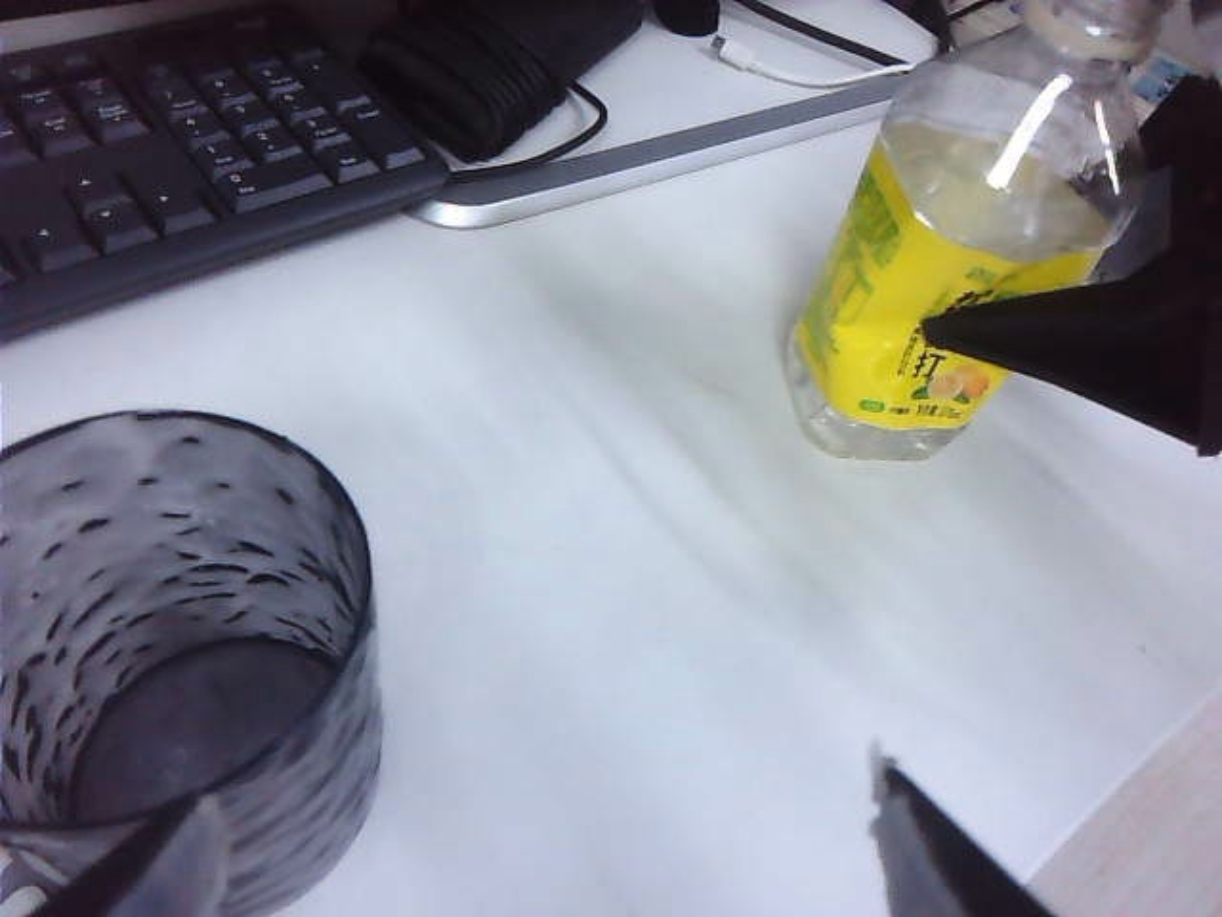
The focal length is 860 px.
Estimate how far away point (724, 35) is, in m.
0.49
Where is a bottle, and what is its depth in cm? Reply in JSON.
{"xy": [1003, 172], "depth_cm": 22.4}
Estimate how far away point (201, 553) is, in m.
0.20
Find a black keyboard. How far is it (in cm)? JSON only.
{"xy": [188, 148], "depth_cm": 32.2}
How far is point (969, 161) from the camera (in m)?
0.23
